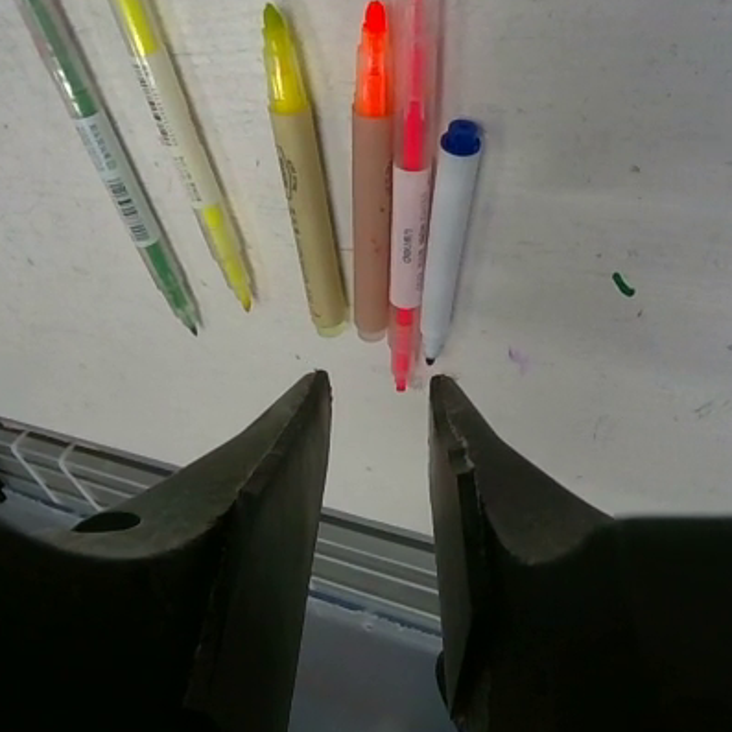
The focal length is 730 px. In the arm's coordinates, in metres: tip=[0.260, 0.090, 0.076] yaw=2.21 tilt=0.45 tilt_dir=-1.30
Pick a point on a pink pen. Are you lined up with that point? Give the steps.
Pink pen: at (417, 0)
Spot straight below the gripper: (484, 225)
Offset right in the picture ≈ -0.018 m
Offset up in the picture ≈ 0.057 m
Picture right, in the arm's axes = (cos(yaw), sin(yaw)) = (cos(2.21), sin(2.21)) = (-0.597, 0.803)
Picture up, in the arm's axes = (-sin(yaw), cos(yaw)) = (-0.803, -0.597)
Move = offset right × picture right + offset up × picture up = -0.018 × (-0.597, 0.803) + 0.057 × (-0.803, -0.597) = (-0.035, -0.048) m
Goal = tip + move = (0.260, 0.090) + (-0.035, -0.048) = (0.225, 0.042) m
Distance to move = √((-0.035)² + (-0.048)²) = 0.059 m
Lined up (within 0.02 m)? 0.059 ≥ 0.02, so no
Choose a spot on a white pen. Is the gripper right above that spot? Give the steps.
White pen: at (458, 161)
Spot straight below the gripper: (484, 225)
Offset right in the picture ≈ -0.005 m
Offset up in the picture ≈ 0.023 m
Picture right, in the arm's axes = (cos(yaw), sin(yaw)) = (cos(2.21), sin(2.21)) = (-0.597, 0.803)
Picture up, in the arm's axes = (-sin(yaw), cos(yaw)) = (-0.803, -0.597)
Move = offset right × picture right + offset up × picture up = -0.005 × (-0.597, 0.803) + 0.023 × (-0.803, -0.597) = (-0.015, -0.018) m
Goal = tip + move = (0.260, 0.090) + (-0.015, -0.018) = (0.245, 0.072) m
Distance to move = √((-0.015)² + (-0.018)²) = 0.023 m
Lined up (within 0.02 m)? 0.023 ≥ 0.02, so no
